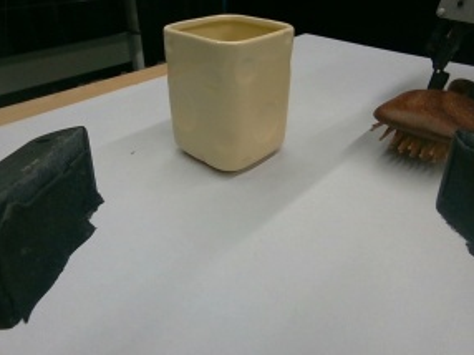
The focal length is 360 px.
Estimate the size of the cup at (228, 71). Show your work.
True size ≈ 13.8 cm
Endpoints: (228, 15), (228, 170)
Size in pixels = 170 − 15 = 155 px
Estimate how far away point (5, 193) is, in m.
0.063
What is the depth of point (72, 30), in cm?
183.9
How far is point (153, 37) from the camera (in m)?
2.280
